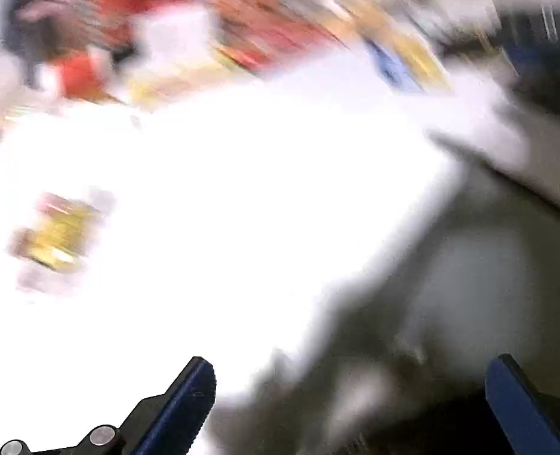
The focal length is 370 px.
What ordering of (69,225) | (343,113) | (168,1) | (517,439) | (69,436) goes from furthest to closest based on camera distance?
1. (168,1)
2. (343,113)
3. (69,225)
4. (69,436)
5. (517,439)

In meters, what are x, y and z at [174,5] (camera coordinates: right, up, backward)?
(-0.146, 0.278, -0.391)

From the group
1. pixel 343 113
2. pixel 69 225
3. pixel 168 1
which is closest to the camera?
pixel 69 225

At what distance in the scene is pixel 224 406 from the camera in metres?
0.163

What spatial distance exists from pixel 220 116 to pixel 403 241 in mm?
195

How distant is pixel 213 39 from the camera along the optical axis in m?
0.421

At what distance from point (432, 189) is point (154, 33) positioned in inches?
15.06

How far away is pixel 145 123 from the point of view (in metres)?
0.322

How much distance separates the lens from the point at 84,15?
0.357 m

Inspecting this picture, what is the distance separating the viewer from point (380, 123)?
292mm

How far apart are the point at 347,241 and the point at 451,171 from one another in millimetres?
106

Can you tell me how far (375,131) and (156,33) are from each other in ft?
1.027

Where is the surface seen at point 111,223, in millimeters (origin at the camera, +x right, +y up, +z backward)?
(-123, 5, -246)

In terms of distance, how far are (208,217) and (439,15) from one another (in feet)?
1.736

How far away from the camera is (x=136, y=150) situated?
29.6cm

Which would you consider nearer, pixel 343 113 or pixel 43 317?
pixel 43 317

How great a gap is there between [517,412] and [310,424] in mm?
104

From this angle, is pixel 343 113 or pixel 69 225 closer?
pixel 69 225

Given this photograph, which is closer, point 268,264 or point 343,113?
point 268,264

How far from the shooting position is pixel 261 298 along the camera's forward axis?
0.199m

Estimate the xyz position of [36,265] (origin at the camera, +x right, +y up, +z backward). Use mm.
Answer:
(-186, -22, -231)

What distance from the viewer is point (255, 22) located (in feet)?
1.397

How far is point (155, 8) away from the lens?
390 mm
